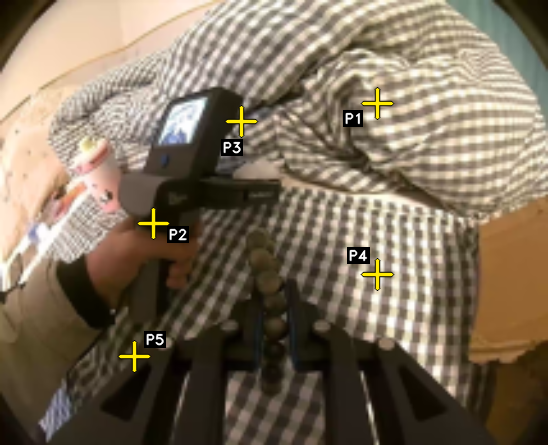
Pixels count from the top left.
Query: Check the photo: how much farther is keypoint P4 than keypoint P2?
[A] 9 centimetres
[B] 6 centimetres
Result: [B] 6 centimetres
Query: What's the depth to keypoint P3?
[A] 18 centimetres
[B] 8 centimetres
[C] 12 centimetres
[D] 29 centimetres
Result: [D] 29 centimetres
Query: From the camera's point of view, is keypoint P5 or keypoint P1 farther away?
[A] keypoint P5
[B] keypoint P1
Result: [B] keypoint P1
